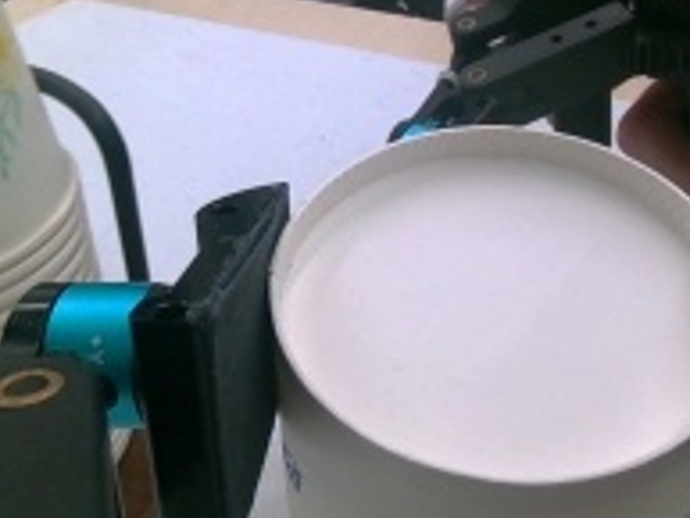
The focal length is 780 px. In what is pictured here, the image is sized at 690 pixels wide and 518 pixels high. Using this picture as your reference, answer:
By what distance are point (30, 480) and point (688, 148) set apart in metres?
0.208

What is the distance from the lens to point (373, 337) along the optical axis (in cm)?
8.5

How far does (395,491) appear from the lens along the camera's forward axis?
0.242 ft

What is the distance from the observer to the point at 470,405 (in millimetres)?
77

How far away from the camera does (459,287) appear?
0.089 metres

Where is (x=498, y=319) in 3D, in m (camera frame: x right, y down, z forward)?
(0.017, 0.007, 0.085)

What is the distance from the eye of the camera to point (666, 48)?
188mm

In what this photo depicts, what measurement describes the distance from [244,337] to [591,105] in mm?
151

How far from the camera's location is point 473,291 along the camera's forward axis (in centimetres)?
8.9

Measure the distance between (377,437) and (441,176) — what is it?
0.042 metres

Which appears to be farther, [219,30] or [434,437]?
[219,30]

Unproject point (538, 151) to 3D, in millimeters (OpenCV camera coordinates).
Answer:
(27, -15, 105)

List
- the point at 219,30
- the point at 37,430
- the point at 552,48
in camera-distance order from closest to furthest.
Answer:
the point at 37,430 → the point at 552,48 → the point at 219,30

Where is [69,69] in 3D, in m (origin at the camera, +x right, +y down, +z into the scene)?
(-0.173, -0.121, 0.509)

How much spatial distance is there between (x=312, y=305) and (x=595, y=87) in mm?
137

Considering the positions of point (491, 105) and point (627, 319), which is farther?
point (491, 105)

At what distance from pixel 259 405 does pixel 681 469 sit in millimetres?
45

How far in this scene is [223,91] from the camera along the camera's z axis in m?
0.488

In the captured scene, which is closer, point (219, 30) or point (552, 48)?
point (552, 48)

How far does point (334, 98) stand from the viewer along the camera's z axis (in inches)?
18.97

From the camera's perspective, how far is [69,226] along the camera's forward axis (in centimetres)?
20.9

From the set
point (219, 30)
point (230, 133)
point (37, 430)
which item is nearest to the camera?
point (37, 430)

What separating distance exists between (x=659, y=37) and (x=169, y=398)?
163 millimetres
